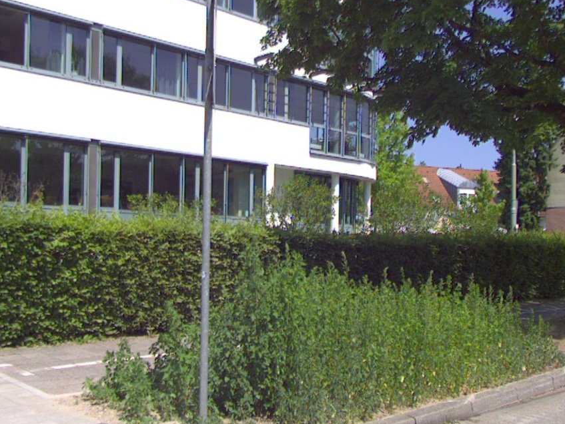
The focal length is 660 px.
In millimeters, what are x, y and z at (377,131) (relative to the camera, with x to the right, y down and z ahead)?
(4381, -3646, 32114)

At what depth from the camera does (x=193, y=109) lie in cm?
2057

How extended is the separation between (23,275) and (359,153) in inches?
765

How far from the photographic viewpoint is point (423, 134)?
10.4m

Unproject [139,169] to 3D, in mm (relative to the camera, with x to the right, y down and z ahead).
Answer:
(-5453, -1559, 24850)

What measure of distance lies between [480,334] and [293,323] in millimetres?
3170

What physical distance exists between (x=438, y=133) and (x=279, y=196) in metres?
14.0

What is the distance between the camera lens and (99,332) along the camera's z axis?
30.3ft

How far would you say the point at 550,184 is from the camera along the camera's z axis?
59999 millimetres

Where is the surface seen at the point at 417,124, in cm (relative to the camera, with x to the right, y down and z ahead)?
(205, -128, 1051)

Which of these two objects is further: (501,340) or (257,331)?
(501,340)

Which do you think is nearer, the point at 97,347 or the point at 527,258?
the point at 97,347

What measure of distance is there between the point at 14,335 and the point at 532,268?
1456 centimetres

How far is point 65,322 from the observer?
8.84m

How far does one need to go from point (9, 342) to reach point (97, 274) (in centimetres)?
151

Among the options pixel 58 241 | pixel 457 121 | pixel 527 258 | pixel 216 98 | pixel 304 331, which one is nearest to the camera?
pixel 216 98

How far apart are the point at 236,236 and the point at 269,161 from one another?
12.0 meters

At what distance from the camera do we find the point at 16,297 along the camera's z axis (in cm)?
853

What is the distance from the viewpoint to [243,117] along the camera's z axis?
22060mm

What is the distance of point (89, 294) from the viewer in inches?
358

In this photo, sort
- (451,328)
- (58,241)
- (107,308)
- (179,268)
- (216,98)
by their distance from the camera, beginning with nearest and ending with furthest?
1. (216,98)
2. (451,328)
3. (58,241)
4. (107,308)
5. (179,268)

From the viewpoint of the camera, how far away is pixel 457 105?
400 inches
